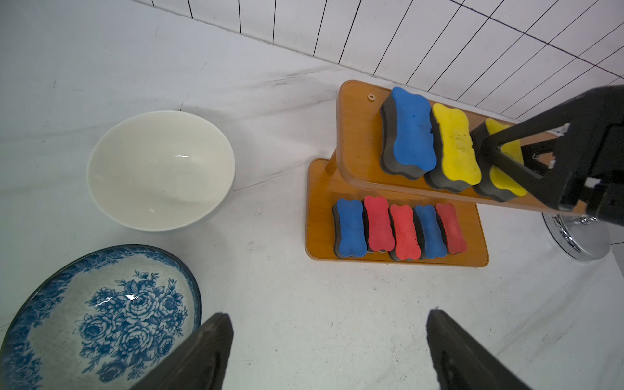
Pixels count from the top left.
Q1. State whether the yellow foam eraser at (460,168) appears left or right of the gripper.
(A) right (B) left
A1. (A)

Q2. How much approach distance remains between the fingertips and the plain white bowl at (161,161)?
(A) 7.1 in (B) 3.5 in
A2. (A)

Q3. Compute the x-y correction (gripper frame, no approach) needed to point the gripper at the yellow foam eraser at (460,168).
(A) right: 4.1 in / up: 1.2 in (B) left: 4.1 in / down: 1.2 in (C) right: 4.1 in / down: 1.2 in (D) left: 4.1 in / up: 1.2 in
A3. (A)

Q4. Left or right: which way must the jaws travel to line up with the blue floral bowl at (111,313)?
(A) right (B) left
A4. (B)

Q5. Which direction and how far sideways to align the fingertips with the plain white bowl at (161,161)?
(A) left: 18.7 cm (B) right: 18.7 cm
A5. (A)

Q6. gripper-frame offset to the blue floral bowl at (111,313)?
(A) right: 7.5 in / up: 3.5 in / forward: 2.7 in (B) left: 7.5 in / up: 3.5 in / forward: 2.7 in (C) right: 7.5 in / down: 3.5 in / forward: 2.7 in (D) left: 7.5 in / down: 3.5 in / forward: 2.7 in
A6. (D)

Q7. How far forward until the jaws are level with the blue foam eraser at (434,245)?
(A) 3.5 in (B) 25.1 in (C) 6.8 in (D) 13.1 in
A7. (C)

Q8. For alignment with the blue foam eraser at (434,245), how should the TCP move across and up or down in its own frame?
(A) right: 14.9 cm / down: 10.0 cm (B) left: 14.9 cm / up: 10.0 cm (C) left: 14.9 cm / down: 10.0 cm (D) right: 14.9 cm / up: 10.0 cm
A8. (A)

